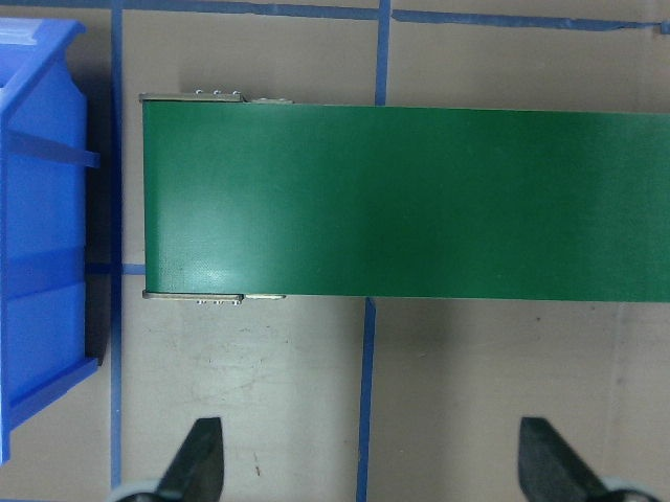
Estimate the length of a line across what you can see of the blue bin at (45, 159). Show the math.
True span ≈ 30.4 cm
Opposite edges: (48, 20), (48, 404)
Apparent span = 404 − 20 = 384 px
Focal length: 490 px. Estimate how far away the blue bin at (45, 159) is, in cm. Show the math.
Distance = focal length × true span / apparent span = 490 × 30.4 / 384 = 38.8 cm
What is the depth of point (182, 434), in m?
0.471
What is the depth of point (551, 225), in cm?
38.8
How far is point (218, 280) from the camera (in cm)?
38.7
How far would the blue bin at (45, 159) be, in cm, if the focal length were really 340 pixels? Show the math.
Distance = focal length × true span / apparent span = 340 × 30.4 / 384 = 26.9 cm
